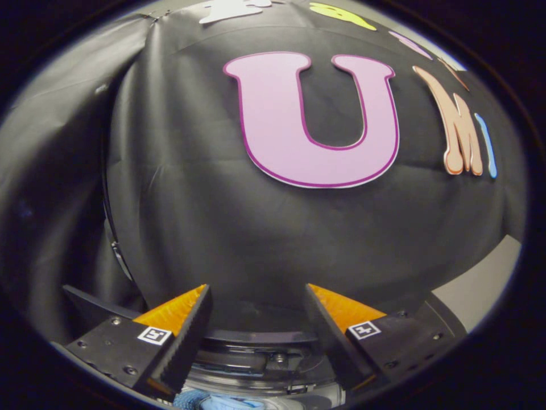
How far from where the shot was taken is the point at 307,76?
0.233 m

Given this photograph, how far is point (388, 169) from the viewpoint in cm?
26.8

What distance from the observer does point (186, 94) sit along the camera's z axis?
0.249 meters

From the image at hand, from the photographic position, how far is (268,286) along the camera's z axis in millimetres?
331

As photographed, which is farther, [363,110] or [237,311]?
[237,311]

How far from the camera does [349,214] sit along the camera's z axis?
29.6 cm

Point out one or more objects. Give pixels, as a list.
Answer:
- washer [260,356]

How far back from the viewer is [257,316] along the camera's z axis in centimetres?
34.8

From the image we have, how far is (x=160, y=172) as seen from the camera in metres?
0.275

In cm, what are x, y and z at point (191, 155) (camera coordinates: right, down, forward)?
(-13.2, -9.5, 27.8)

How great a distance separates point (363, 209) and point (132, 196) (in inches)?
15.50

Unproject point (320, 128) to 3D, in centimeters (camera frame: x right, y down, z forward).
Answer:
(7.5, -13.6, 26.2)

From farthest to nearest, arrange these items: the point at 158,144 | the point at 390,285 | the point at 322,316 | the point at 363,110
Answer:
the point at 390,285 > the point at 158,144 > the point at 363,110 > the point at 322,316

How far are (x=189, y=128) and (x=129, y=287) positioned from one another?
1.262 feet

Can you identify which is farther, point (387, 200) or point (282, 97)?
point (387, 200)

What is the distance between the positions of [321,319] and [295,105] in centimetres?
30.4

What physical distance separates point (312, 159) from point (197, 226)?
0.758 ft

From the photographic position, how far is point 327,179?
11.06 inches
